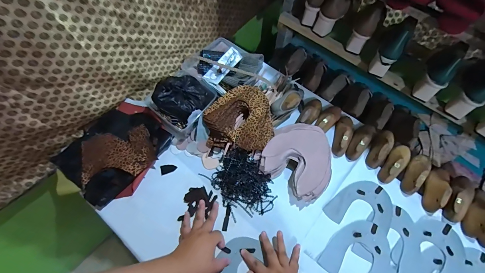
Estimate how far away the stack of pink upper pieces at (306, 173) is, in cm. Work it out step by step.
Edges: (303, 123), (303, 201)
Physical size: about 21.4 cm
Size in the image = 201 - 123 = 78 px
Focal length: about 230 px
Depth = focal length * physical size / size in the image = 230 * 21.4 / 78 = 63.1 cm
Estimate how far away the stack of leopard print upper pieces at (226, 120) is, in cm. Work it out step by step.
Edges: (202, 119), (272, 119)
Physical size: about 19.7 cm
Size in the image = 272 - 202 = 70 px
Depth = focal length * physical size / size in the image = 230 * 19.7 / 70 = 64.7 cm
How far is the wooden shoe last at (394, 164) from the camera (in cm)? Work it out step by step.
Edges: (406, 145), (383, 183)
Physical size: about 12.3 cm
Size in the image = sqrt((406 - 383)^2 + (183 - 145)^2) = 44 px
Depth = focal length * physical size / size in the image = 230 * 12.3 / 44 = 64.3 cm
